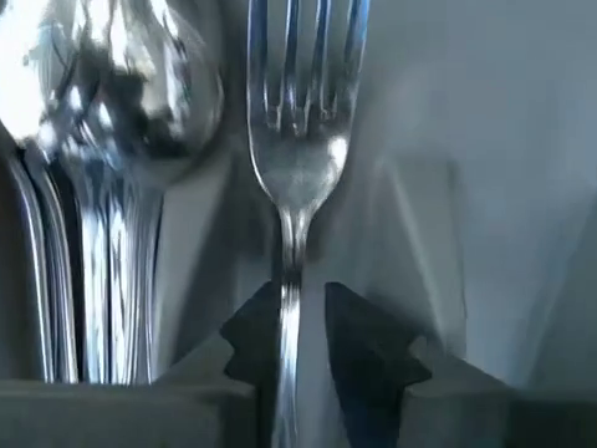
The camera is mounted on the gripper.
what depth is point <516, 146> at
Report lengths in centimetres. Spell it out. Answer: eleven centimetres
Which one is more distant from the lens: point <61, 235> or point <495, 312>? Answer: point <495, 312>
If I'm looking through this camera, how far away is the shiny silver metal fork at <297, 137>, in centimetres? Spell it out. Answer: ten centimetres
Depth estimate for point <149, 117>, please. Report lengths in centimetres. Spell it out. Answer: nine centimetres
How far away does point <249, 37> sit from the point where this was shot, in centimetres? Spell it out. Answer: ten centimetres
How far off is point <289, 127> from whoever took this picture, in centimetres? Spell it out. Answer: ten centimetres
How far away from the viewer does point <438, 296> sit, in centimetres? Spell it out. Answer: nine centimetres
